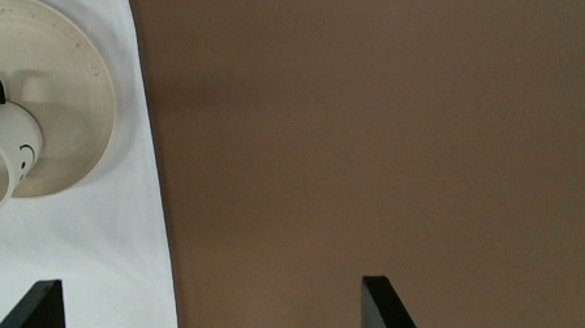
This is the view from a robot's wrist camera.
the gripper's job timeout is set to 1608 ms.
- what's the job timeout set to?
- it's set to 1608 ms.
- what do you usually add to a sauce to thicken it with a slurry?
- cornstarch mixed with cold water
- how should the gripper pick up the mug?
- grip it gently by the rim or body and lift slowly so it doesn't knock against the dish.
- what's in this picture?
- a white mug with a simple face drawn on it sits in a round beige dish on a white surface, next to a big plain brown area.
- In the end effector's frame, what is the left/right and up/down move toward the plate seen at x=61, y=51 (cm)?
- left 17.6 centimetres, then up 7.2 centimetres
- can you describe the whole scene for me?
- a plain brown surface fills most of the view, with a white surface along the left side. a round beige dish holding a white mug is cut off at the left edge. two dark gripper fingertips poke in from the bottom.
